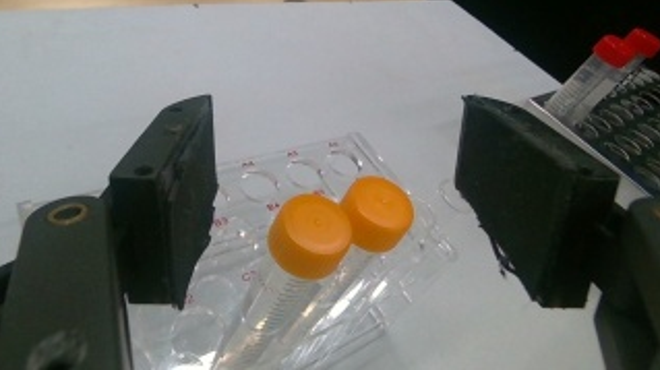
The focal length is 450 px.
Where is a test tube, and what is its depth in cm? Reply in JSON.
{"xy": [596, 75], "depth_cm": 29.4}
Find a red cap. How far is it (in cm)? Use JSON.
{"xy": [646, 44], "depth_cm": 30.7}
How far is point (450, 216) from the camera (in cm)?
31.8
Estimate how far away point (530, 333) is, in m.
0.26
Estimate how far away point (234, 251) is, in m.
0.17
